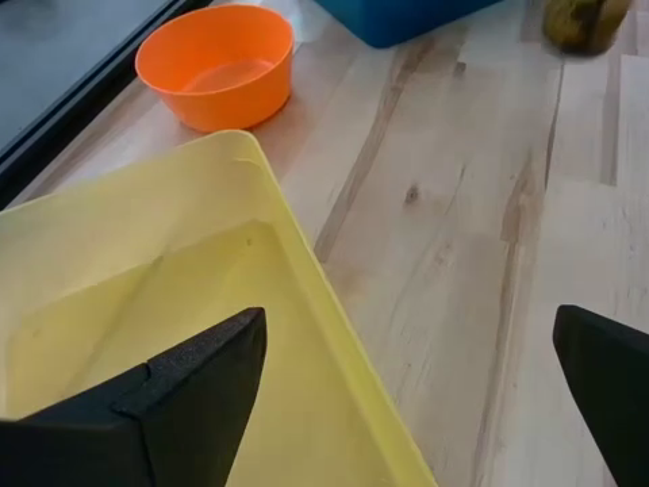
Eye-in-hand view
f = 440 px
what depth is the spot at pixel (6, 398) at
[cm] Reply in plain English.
The camera is 25.2 centimeters from the spot at pixel (6, 398).
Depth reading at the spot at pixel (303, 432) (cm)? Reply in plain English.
Somewhere near 21.7 centimeters.
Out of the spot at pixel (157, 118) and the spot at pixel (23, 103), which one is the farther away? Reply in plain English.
Farther: the spot at pixel (23, 103)
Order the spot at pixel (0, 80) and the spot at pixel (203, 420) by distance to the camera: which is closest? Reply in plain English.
I'd say the spot at pixel (203, 420).
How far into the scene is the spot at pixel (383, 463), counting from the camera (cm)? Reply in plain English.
Close to 20.2 centimeters.
